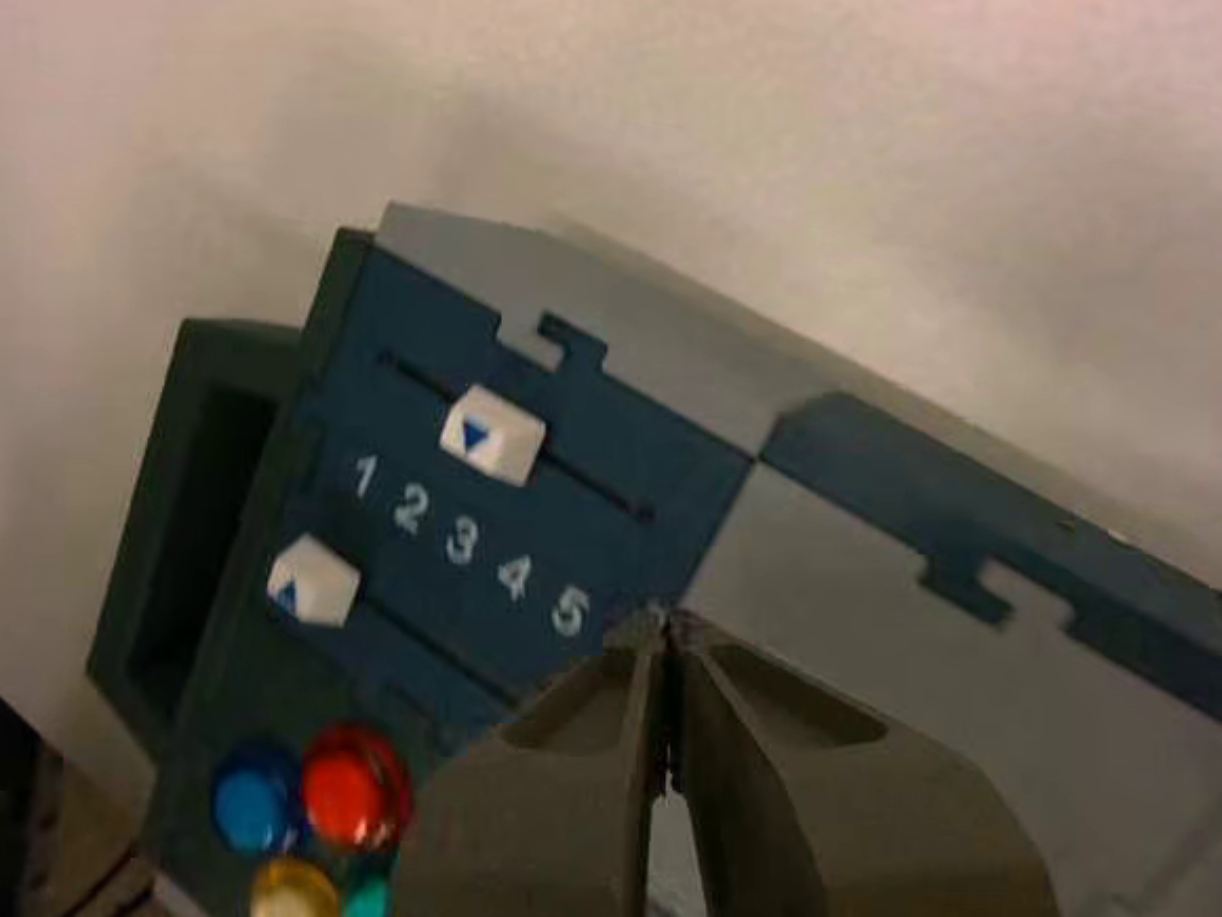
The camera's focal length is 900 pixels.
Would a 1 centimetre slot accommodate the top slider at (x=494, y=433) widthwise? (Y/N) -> N
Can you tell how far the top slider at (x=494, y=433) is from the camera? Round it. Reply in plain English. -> Roughly 19 centimetres from the viewpoint.
